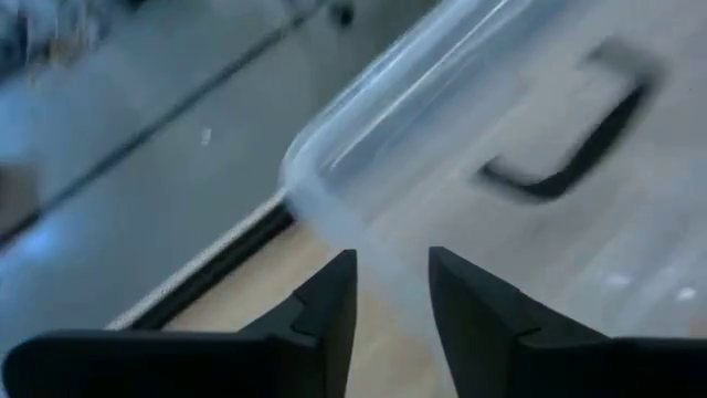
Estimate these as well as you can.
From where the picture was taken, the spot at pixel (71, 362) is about 0.1 ft away.
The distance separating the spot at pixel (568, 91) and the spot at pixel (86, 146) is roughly 7.9 ft.
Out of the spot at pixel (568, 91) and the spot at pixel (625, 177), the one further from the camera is the spot at pixel (568, 91).
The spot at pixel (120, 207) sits 5.7 ft from the camera.
